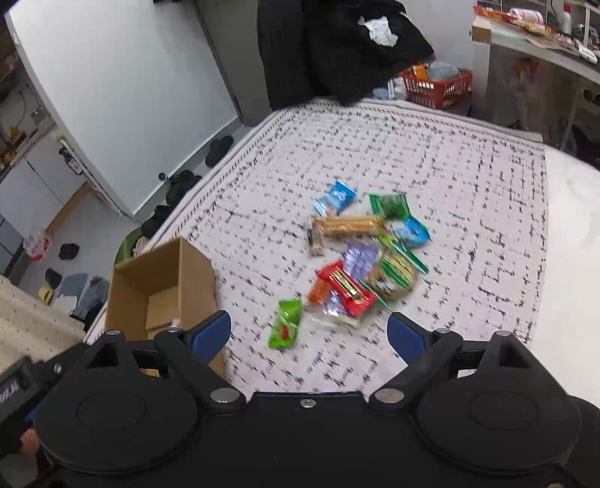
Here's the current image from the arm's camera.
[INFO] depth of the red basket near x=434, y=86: 49.7 centimetres
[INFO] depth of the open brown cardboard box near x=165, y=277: 40.2 centimetres
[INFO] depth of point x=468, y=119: 48.1 centimetres
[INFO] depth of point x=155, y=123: 116.9 centimetres
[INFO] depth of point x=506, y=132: 43.0 centimetres
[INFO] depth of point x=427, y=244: 34.5 centimetres
